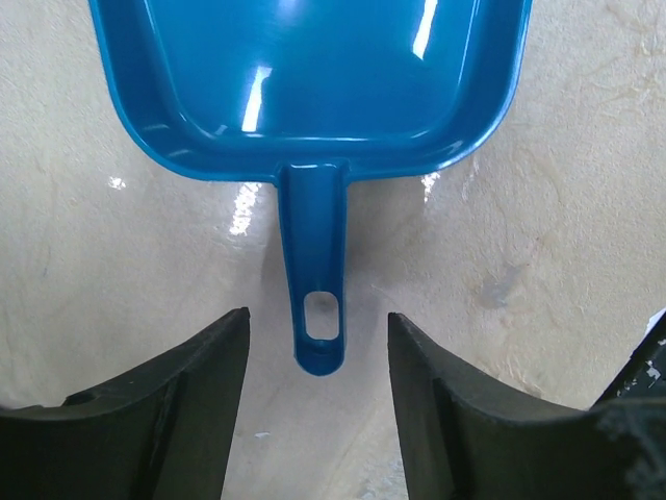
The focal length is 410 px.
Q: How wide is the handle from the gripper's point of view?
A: Around 0.021m
